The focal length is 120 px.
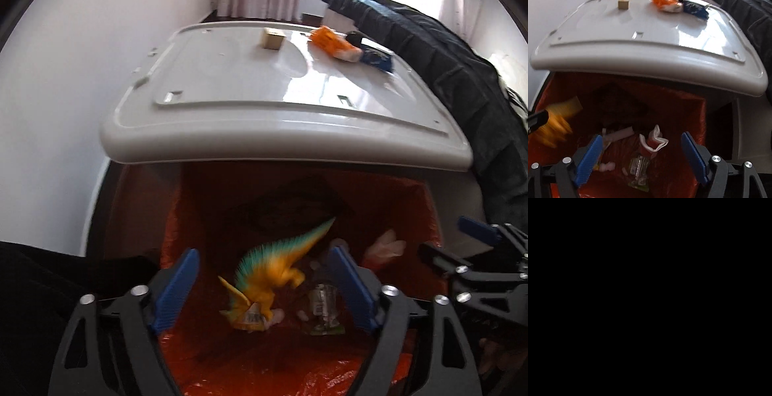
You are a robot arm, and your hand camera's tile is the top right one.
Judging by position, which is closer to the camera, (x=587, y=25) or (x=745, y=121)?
(x=587, y=25)

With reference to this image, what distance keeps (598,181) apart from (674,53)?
0.478 m

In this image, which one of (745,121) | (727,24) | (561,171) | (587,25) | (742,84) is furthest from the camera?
(745,121)

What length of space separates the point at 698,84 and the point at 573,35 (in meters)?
0.313

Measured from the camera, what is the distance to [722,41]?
9.59 inches

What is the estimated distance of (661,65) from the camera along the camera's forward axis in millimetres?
188

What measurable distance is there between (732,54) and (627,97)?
0.274 m

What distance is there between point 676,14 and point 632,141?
461 millimetres

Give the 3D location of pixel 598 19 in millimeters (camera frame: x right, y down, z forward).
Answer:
(-141, -226, 274)

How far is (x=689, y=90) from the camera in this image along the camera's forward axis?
227 mm

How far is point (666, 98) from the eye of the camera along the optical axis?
0.246 m

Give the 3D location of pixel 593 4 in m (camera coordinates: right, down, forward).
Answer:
(-0.221, -0.390, 0.351)

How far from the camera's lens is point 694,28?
0.261m

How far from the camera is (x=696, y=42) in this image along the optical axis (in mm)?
229

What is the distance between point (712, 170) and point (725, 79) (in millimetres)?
173

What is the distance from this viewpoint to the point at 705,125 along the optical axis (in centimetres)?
20.1

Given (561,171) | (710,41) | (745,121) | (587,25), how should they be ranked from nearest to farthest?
1. (561,171)
2. (710,41)
3. (587,25)
4. (745,121)

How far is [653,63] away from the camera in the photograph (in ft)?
0.620

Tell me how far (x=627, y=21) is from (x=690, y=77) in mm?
210

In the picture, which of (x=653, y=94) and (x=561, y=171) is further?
(x=653, y=94)

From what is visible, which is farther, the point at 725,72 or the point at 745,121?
the point at 745,121

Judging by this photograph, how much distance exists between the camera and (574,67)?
7.81 inches

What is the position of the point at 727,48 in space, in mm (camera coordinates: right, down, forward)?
(185, -120, 232)
